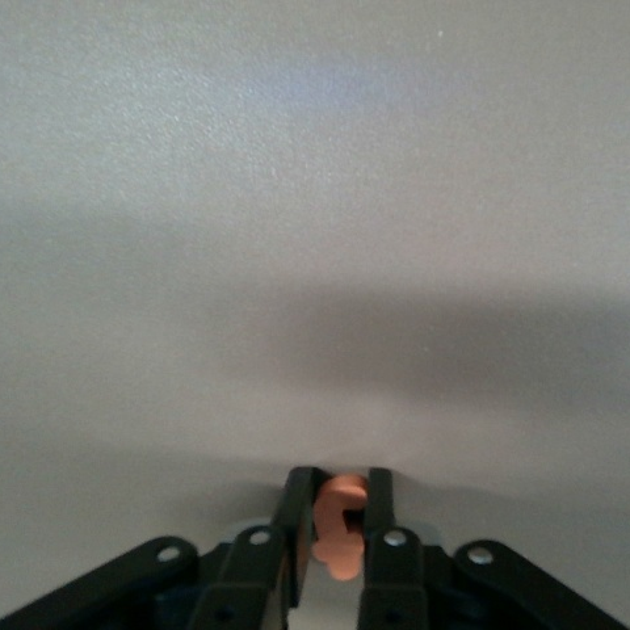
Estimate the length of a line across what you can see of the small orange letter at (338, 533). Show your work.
Real size ≈ 3.0 cm
Edge pixels: (336, 579), (341, 474)
Size in pixels = √((341 - 336)² + (579 - 474)²) = 105 px
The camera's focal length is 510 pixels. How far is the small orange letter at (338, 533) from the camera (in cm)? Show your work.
Distance from the camera = focal length × real size / size in pixels = 510 × 3.0 / 105 = 14.6 cm
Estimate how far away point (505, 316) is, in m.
0.147
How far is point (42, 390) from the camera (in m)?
0.153
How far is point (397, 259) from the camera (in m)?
0.145
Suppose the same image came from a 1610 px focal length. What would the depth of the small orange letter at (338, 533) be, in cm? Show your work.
Distance from the camera = focal length × real size / size in pixels = 1610 × 3.0 / 105 = 46.0 cm
